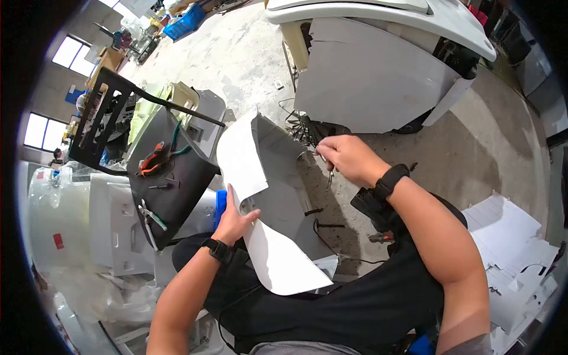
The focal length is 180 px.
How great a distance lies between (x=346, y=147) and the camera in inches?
11.18

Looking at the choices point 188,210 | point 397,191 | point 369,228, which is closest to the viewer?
point 397,191

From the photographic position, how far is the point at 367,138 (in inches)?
29.65

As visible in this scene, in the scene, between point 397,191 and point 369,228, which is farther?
point 369,228

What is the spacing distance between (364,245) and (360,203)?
1.760ft

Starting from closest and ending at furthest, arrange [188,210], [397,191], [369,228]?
[397,191] < [188,210] < [369,228]

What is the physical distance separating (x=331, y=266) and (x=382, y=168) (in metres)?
0.36

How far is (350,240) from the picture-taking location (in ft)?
2.41

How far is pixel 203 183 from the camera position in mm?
457

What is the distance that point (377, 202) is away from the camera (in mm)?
257

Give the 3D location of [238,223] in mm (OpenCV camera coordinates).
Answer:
(-124, 77, 368)

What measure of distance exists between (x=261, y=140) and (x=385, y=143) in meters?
0.54

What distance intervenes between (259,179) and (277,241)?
15.6 centimetres

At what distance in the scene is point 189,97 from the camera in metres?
0.78

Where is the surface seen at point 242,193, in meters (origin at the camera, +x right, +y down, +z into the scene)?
(-0.136, 0.015, 0.443)

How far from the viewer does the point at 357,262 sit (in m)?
0.72

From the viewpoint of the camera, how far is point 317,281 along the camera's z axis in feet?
1.17

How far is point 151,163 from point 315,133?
2.285 ft

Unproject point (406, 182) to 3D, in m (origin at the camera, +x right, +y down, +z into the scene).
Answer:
(0.158, -0.007, 0.232)

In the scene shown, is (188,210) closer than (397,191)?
No

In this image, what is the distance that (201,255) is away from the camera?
297mm

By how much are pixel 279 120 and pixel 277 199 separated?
1.519 feet
